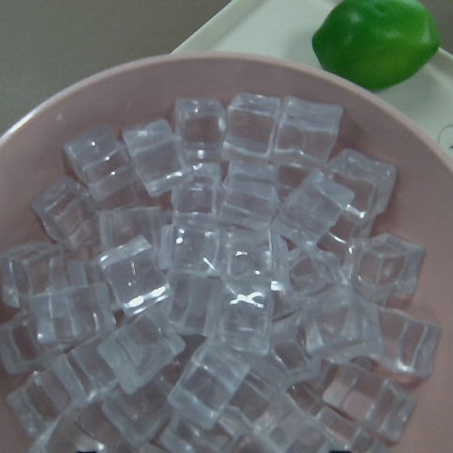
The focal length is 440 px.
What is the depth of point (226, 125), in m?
0.187
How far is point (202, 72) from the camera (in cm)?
18.0
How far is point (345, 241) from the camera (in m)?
0.183
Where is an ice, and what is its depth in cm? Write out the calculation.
Position in the image: (198, 115)
Endpoints: (200, 98), (200, 161)
Size in the image = 161 - 98 = 63 px
True size: about 2.8 cm
Depth = focal length * true size / size in the image = 440 * 2.8 / 63 = 19.6 cm
